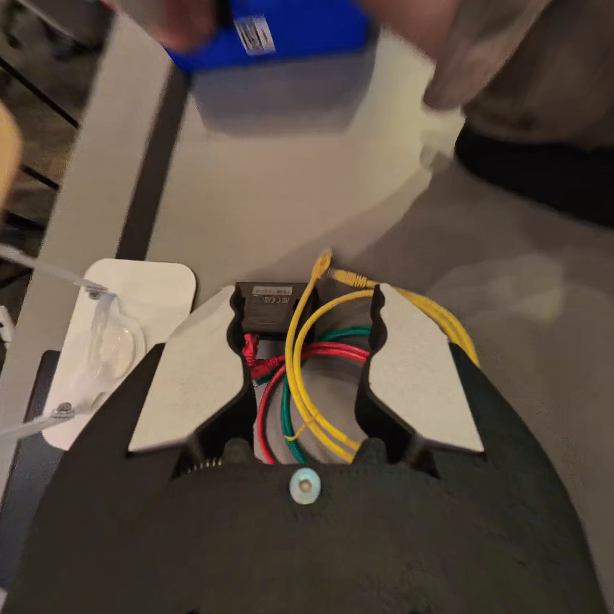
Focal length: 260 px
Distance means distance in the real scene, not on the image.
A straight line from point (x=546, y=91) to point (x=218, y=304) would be 23.9cm long.
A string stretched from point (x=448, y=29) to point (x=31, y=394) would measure 53.1cm.
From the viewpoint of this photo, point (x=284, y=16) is 29.1cm away.
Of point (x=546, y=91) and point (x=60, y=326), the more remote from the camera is point (x=60, y=326).
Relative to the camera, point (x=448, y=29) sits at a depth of 14.6cm.
